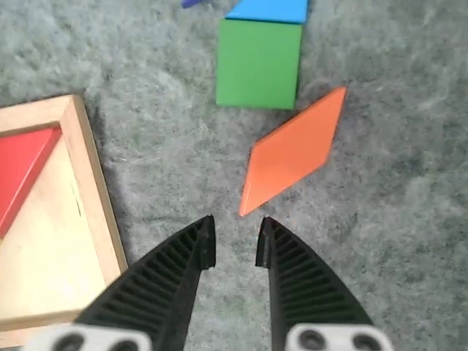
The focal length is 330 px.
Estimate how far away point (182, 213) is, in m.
0.17
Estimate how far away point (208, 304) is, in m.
0.18
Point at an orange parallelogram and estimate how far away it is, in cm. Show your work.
Pixel: (295, 150)
Edges: (277, 129), (308, 174)
Apparent size = sqrt((308 - 277)^2 + (174 - 129)^2) = 55 px
Real size ≈ 2.6 cm
Distance from the camera = focal length * real size / apparent size = 330 * 2.6 / 55 = 15.6 cm
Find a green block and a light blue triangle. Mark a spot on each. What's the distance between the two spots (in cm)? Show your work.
Green block: at (259, 53), depth ≈ 14.3 cm
Light blue triangle: at (289, 11), depth ≈ 14.2 cm
Offset across the image ≈ 2.1 cm
Depth offset = 14.3 - 14.2 = 0.1 cm
Total distance = sqrt(offset across the image^2 + depth offset^2) = sqrt(2.1^2 + 0.1^2) = 2.1 cm
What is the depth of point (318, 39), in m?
0.15
